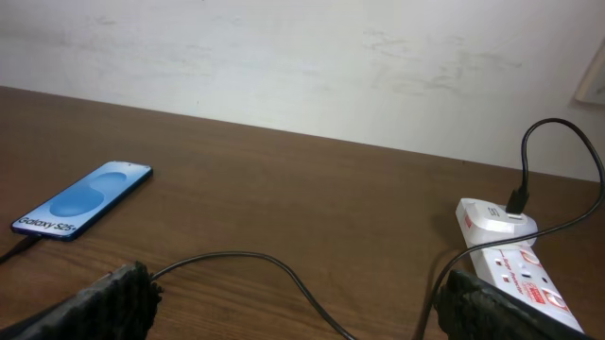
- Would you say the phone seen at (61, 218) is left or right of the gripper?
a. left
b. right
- a. left
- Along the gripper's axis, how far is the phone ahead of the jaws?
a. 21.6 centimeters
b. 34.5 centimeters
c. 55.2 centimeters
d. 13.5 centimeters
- a. 21.6 centimeters
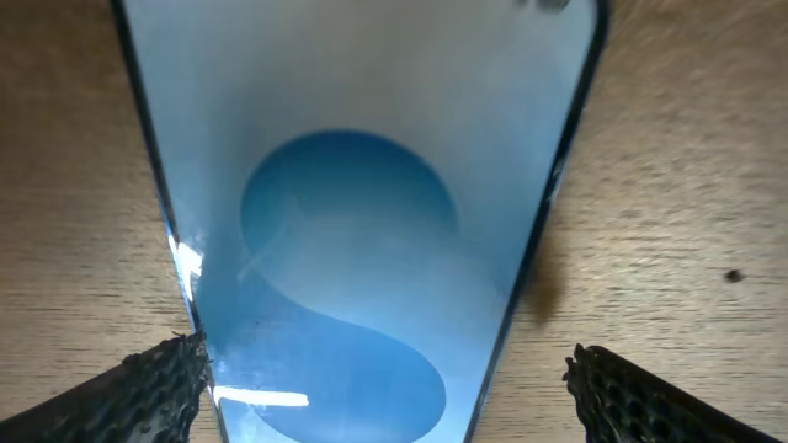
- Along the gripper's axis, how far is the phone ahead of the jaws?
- 0.6 centimeters
